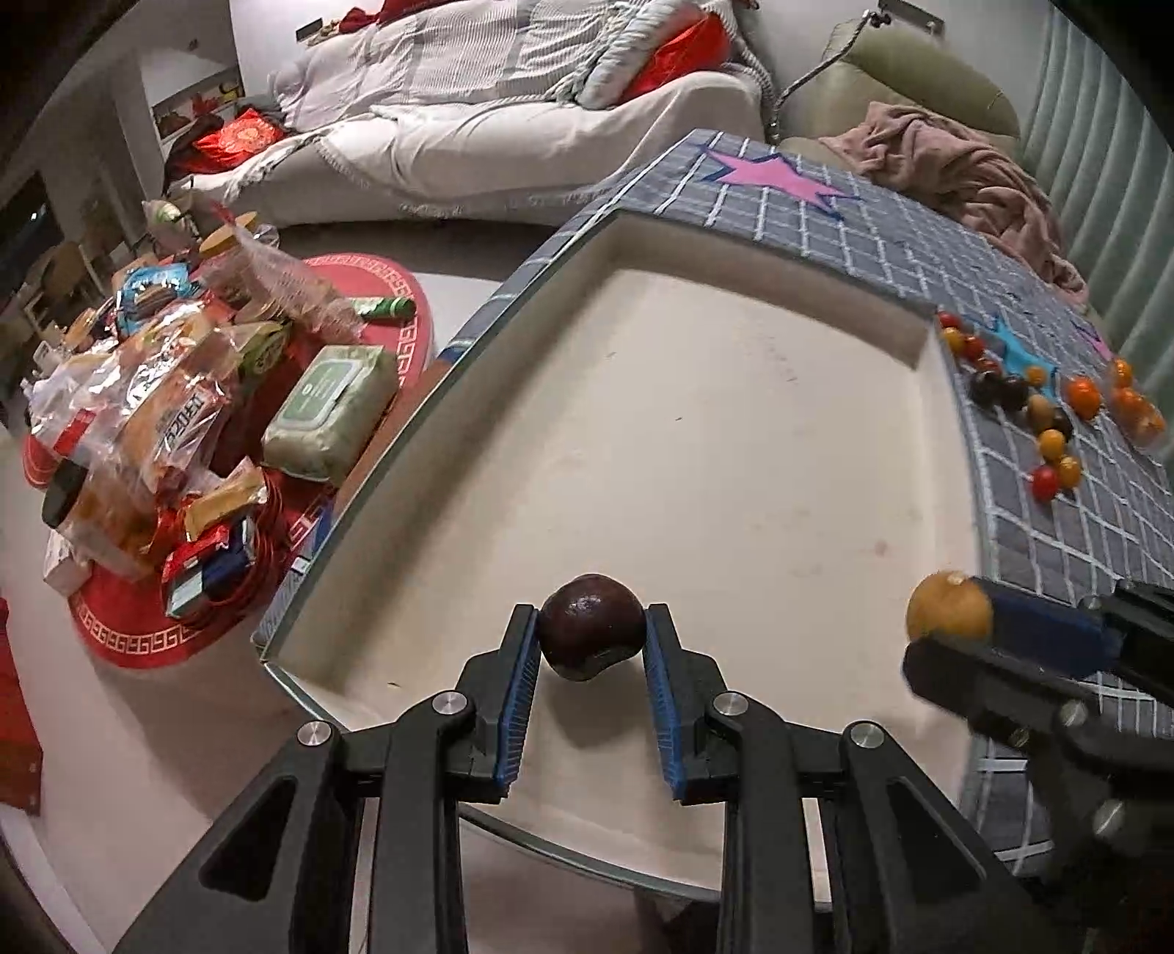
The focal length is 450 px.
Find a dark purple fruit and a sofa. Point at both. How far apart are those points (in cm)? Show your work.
Dark purple fruit: pixel (591, 635), depth ≈ 10.9 cm
Sofa: pixel (514, 125), depth ≈ 83.1 cm
Offset across the image ≈ 99.3 cm
Depth offset = 83.1 - 10.9 = 72.2 cm
Straight-line distance = √(offset across the image² + depth offset²) = √(99.3² + 72.2²) = 122.8 cm
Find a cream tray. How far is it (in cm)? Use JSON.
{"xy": [734, 243], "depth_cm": 22.8}
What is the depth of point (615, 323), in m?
0.219
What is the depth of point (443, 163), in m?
0.929
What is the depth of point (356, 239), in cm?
133.9
